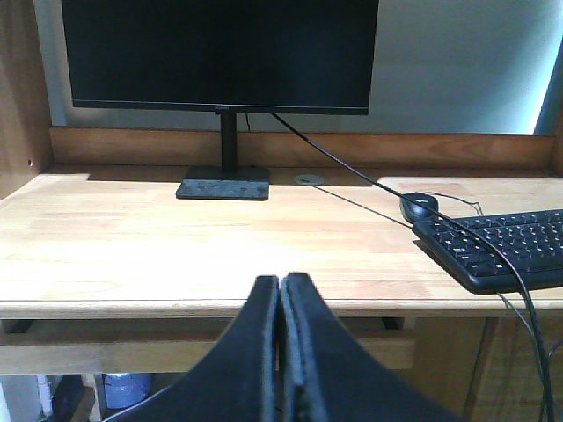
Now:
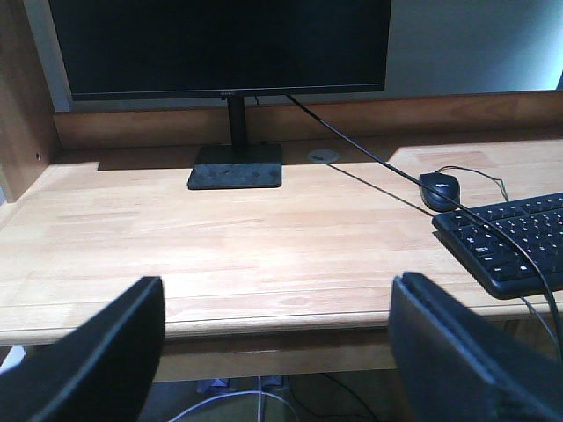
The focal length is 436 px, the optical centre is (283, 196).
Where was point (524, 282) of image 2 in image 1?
[500, 279]
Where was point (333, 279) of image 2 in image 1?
[315, 272]
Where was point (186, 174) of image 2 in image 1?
[175, 186]
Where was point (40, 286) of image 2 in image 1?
[19, 265]
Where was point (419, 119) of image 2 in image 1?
[400, 153]
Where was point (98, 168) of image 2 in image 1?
[89, 178]
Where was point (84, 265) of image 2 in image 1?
[66, 251]
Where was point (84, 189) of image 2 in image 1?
[72, 193]
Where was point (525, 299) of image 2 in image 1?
[501, 295]
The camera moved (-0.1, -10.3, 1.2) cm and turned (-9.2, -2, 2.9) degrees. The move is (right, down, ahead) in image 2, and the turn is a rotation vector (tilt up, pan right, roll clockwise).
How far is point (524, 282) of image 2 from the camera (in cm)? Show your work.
Match in image 1: (500, 279)
Lens distortion: small
With the camera's turn undone = (500, 279) rotated by (9.2, 2, -2.9) degrees = (518, 197)
Shift in y = 197 - 282 = -85 px
Pixels from centre = 197 - 196 = 1 px
Depth = (focal length * move down - pixels from centre * move ahead) / shift = (436 * (-10.3) - 1 * 1.2) / (-85) = (-4490.8 - 1.2) / (-85) = -4492 / (-85) = 52.8 cm
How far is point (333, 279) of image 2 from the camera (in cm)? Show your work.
Match in image 1: (315, 272)
Lens distortion: small
With the camera's turn undone = (315, 272) rotated by (9.2, 2, -2.9) degrees = (332, 199)
Shift in y = 199 - 279 = -80 px
Pixels from centre = 199 - 196 = 3 px
Depth = (focal length * move down - pixels from centre * move ahead) / shift = (436 * (-10.3) - 3 * 1.2) / (-80) = (-4490.8 - 3.6) / (-80) = -4494.4 / (-80) = 56.2 cm
